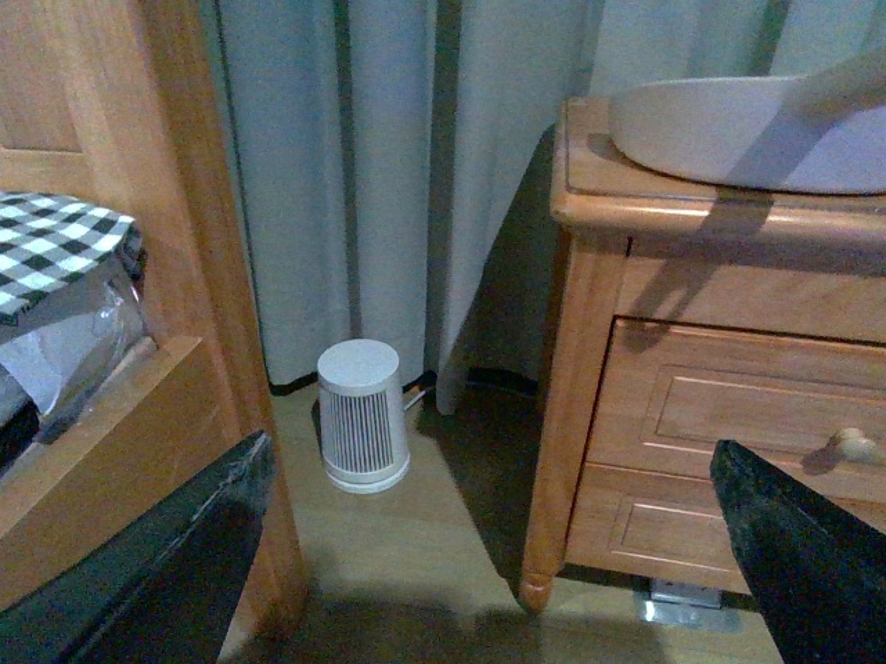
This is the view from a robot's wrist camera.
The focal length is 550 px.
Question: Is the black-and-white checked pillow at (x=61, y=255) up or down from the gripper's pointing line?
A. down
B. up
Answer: A

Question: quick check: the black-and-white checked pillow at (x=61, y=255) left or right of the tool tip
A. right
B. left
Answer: B

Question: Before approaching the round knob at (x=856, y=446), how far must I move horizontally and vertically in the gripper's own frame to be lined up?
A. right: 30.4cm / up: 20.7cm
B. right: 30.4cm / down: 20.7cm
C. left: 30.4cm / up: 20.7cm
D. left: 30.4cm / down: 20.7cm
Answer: B

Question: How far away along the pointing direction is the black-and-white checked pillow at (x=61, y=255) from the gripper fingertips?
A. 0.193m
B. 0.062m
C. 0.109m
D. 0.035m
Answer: A

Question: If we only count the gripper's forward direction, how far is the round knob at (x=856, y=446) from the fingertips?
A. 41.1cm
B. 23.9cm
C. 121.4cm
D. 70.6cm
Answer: B

